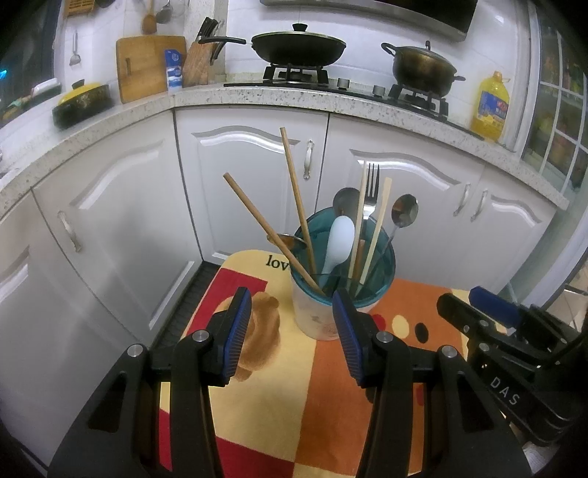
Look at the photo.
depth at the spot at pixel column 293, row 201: 0.657 metres.
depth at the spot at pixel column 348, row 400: 0.226 metres.
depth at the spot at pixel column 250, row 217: 0.737 metres.
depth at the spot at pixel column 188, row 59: 0.655 metres.
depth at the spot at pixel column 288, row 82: 0.606 metres.
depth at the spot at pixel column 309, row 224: 0.268 metres.
